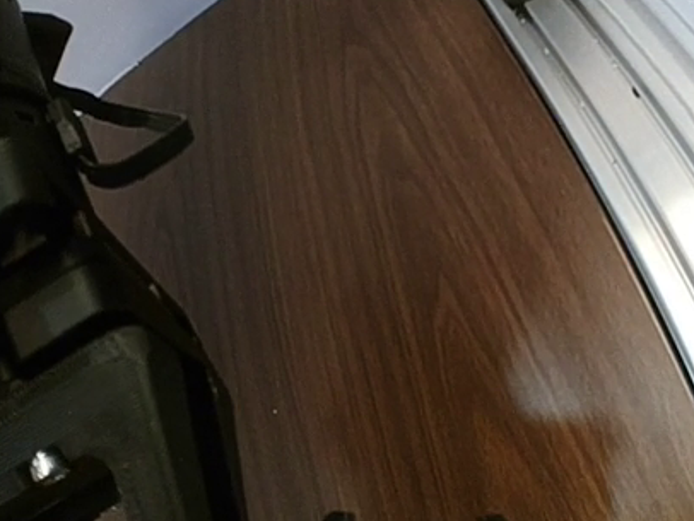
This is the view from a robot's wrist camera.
1. Which is closer: pixel (221, 91), pixel (9, 79)?
Pixel (9, 79)
2. What's the z-distance of pixel (207, 267) from the camera? No need to be exact.
About 375 mm
3. Which is nearest the camera out of pixel (243, 296) and pixel (0, 316)?
Pixel (0, 316)
4. Pixel (424, 120) is how far from the camera? No need to be exact.
About 324 mm
